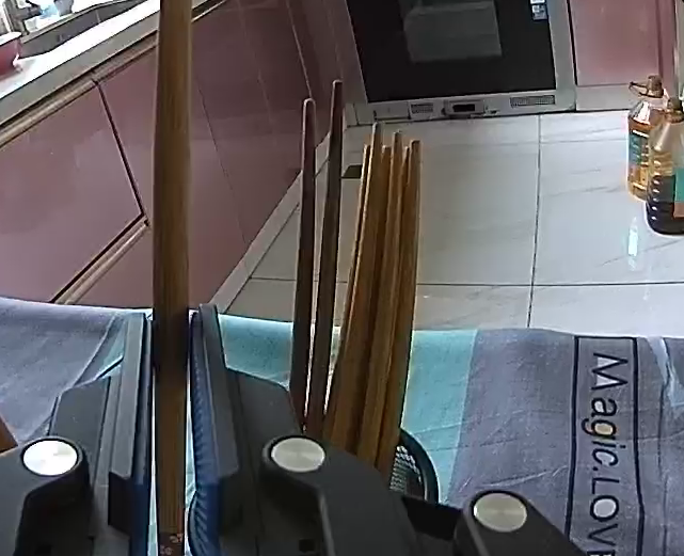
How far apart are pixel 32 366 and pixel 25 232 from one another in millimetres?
620

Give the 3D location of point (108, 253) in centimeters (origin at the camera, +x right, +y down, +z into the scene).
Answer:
(-43.8, -4.2, 118.0)

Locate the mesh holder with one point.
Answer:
(412, 461)

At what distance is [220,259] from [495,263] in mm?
705

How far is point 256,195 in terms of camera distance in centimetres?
181.7

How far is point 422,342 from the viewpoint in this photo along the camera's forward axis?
15.49 inches

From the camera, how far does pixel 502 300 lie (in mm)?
1550

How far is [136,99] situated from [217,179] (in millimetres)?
381

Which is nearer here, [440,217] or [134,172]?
[134,172]

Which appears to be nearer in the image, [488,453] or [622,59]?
[488,453]

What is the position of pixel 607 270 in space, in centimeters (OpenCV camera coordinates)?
(66.7, 0.4, 154.1)

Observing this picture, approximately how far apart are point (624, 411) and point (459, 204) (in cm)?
164.2

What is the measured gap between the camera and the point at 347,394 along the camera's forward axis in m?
0.238

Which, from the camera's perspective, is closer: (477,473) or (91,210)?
(477,473)

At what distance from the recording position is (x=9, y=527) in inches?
2.42

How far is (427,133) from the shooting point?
236.3cm

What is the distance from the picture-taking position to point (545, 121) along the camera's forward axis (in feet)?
7.409

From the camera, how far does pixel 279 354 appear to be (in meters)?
0.411
